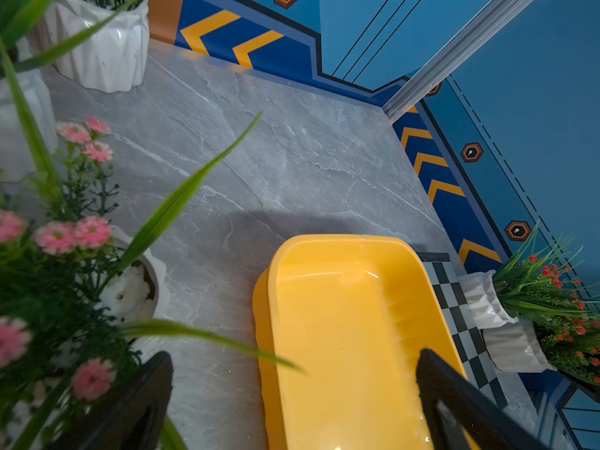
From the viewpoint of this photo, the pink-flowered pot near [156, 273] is 0.157 m away.
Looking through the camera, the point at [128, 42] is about 0.236 m away.
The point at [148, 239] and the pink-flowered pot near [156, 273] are 0.039 m apart.
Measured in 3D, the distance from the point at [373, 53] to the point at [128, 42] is 0.488 m.
